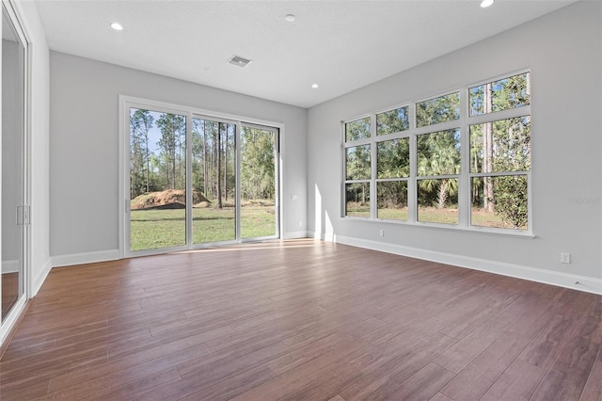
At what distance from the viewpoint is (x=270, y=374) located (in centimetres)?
170

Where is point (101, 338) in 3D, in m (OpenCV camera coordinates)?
(-1.48, 1.02, 2.13)

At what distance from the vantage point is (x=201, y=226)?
564 cm

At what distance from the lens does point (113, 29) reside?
3.71 meters

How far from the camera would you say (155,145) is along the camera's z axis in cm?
515

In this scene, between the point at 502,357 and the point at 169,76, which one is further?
the point at 169,76

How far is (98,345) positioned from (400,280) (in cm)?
303

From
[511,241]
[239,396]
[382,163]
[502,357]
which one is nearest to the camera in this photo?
[239,396]

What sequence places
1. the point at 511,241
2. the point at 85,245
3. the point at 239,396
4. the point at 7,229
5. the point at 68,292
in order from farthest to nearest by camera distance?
the point at 85,245 → the point at 511,241 → the point at 68,292 → the point at 7,229 → the point at 239,396

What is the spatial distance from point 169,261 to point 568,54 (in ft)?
19.3

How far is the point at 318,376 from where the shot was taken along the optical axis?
1.68 meters

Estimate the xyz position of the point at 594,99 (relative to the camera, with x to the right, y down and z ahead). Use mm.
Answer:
(3156, -1086, 3094)

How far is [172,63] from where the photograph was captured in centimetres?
465

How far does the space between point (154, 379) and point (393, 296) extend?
225 cm

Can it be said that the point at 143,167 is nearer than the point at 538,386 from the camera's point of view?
No

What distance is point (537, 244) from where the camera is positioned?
11.5 ft

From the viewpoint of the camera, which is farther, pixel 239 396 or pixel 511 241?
pixel 511 241

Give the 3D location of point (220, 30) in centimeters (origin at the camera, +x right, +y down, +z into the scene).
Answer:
(-104, -219, 371)

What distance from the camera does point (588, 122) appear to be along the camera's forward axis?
3.13 m

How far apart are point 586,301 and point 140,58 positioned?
253 inches

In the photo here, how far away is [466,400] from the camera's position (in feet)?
4.88

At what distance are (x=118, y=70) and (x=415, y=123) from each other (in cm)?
501

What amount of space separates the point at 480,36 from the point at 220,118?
4556 mm
